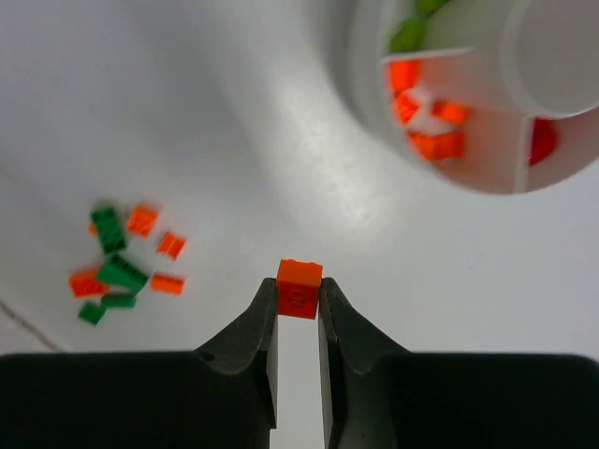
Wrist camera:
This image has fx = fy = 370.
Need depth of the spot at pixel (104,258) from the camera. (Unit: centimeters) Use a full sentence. From where the picture was taken, the spot at pixel (104,258) is about 28cm away.
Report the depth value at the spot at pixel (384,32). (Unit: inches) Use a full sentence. The spot at pixel (384,32) has a depth from the camera of 6in.
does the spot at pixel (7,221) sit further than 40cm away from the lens No
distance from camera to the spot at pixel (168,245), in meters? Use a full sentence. The camera is separated from the spot at pixel (168,245) by 0.27m.
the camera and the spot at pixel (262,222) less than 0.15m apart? No
